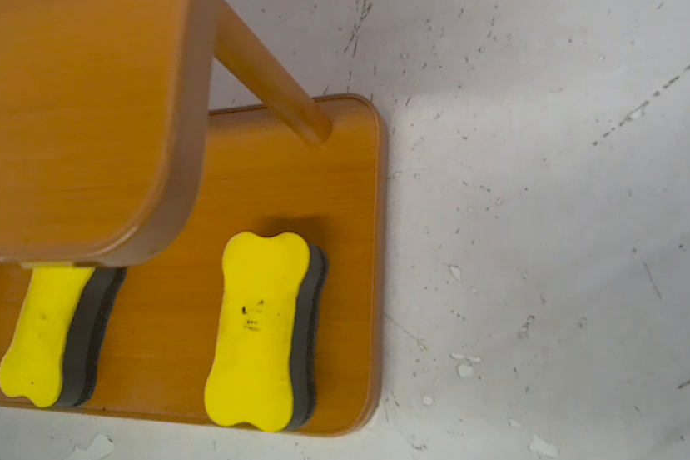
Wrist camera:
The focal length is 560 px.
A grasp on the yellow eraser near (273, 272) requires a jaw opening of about 0.04 m.
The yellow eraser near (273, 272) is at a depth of 0.22 m.
